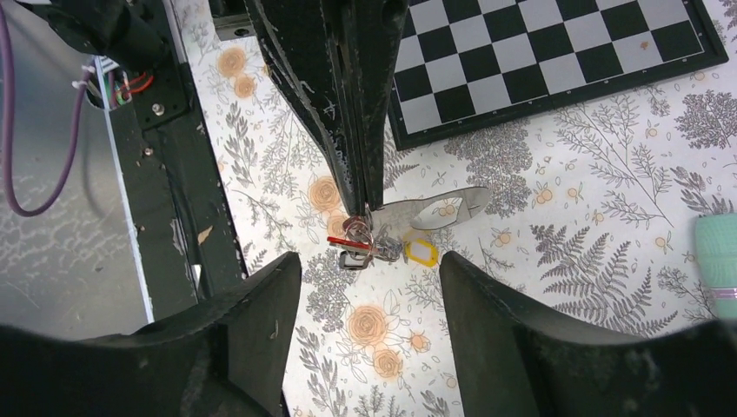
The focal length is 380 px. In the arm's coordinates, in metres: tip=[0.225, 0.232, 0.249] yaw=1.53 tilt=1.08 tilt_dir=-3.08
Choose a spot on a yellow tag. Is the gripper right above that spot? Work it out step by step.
Yellow tag: pixel (421, 252)
Spot straight below the gripper: (417, 275)
Offset right in the picture ≈ 0.005 m
Offset up in the picture ≈ 0.023 m
Picture right, in the arm's axes = (cos(yaw), sin(yaw)) = (cos(1.53), sin(1.53)) = (0.041, 0.999)
Picture up, in the arm's axes = (-sin(yaw), cos(yaw)) = (-0.999, 0.041)
Move = offset right × picture right + offset up × picture up = 0.005 × (0.041, 0.999) + 0.023 × (-0.999, 0.041) = (-0.023, 0.006) m
Goal = tip + move = (0.225, 0.232) + (-0.023, 0.006) = (0.202, 0.238) m
Length of the move = √((-0.023)² + 0.006²) = 0.024 m
Lined up (within 0.02 m)? 0.024 ≥ 0.02, so no
